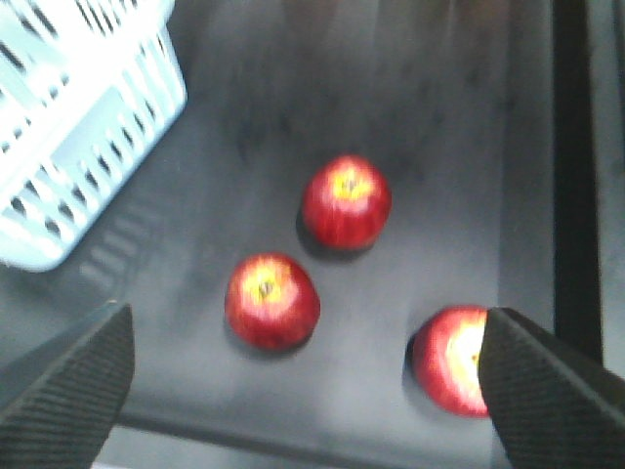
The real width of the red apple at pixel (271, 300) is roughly 70 mm.
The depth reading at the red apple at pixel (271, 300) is 339 mm.
